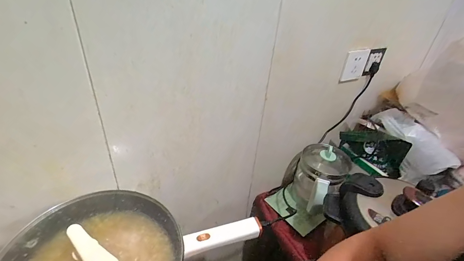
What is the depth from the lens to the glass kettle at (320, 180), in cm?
81.2
